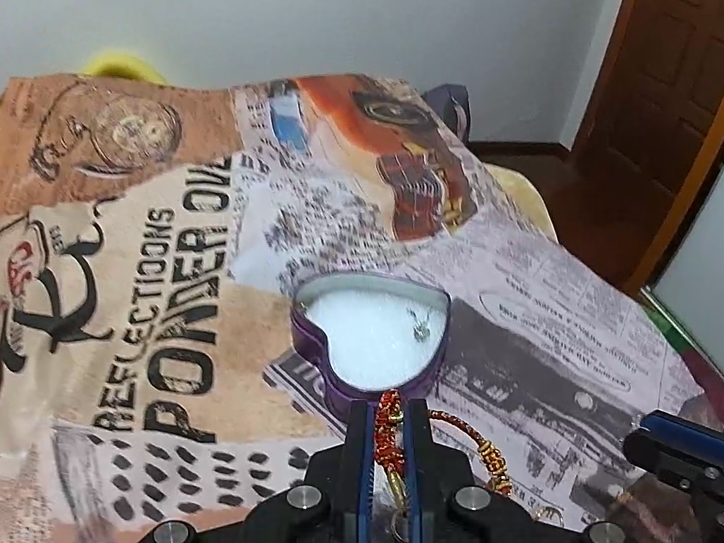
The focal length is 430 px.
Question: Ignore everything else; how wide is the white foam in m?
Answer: ~0.073 m.

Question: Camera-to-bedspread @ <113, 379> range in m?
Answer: ~0.210 m.

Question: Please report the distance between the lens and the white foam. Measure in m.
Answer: ~0.253 m.

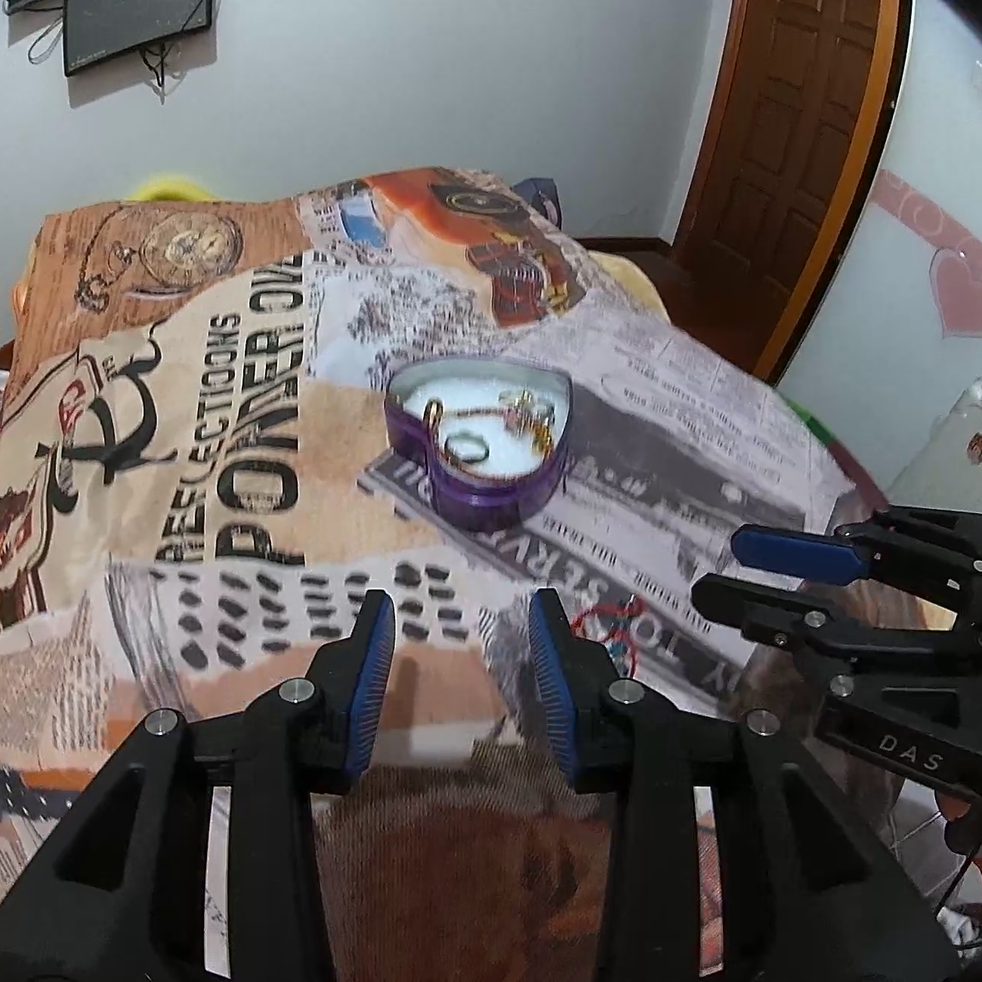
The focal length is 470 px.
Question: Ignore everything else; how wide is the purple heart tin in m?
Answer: ~0.093 m.

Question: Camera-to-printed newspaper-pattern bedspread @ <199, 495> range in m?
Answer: ~0.197 m.

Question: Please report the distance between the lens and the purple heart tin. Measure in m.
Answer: ~0.243 m.

